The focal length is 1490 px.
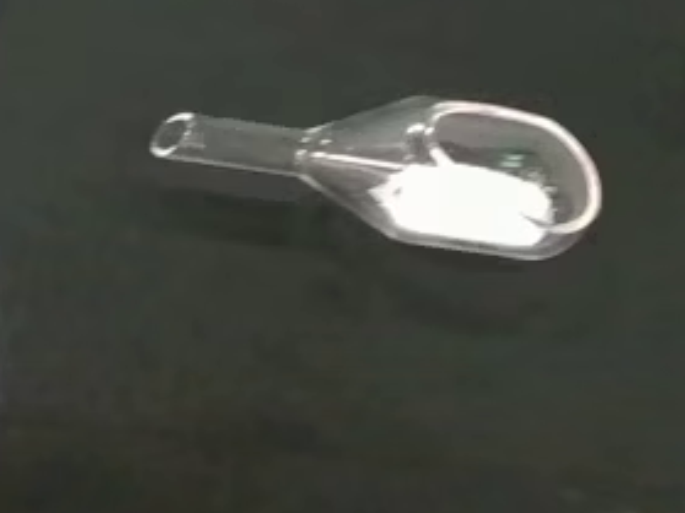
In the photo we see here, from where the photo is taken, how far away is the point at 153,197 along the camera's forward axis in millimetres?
360

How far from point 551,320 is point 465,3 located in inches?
3.88

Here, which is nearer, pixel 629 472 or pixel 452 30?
pixel 629 472

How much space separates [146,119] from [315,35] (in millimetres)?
53

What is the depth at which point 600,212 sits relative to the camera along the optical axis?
0.377 meters

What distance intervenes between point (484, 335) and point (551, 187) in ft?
0.130

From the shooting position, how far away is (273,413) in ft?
1.102

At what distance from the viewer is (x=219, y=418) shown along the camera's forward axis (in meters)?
0.333

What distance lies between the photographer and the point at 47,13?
384 mm

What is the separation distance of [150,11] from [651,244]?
142mm

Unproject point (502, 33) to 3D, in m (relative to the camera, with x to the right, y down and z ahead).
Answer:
(0.043, -0.061, 0.403)

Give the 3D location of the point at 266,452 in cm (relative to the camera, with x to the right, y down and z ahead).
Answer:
(-1.7, 4.3, 33.1)

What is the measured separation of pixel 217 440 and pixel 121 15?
0.121m

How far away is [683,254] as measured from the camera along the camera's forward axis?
14.71 inches

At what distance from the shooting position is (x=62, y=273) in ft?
1.135

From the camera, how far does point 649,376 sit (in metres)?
0.354

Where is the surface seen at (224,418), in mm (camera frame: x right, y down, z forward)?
(-26, 36, 334)

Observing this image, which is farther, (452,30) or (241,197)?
(452,30)

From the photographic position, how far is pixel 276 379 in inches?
13.40

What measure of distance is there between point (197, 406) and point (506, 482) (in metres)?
0.070
